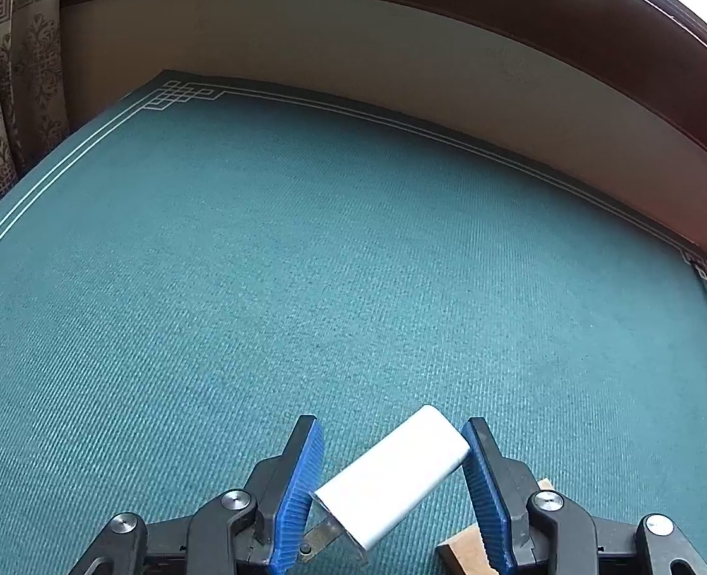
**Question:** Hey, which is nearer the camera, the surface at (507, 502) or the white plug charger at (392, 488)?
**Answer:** surface at (507, 502)

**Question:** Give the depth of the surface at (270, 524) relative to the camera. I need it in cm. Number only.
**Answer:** 7.0

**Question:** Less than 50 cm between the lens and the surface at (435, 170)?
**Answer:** yes

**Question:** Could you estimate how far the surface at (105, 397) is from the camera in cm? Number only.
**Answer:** 15.1

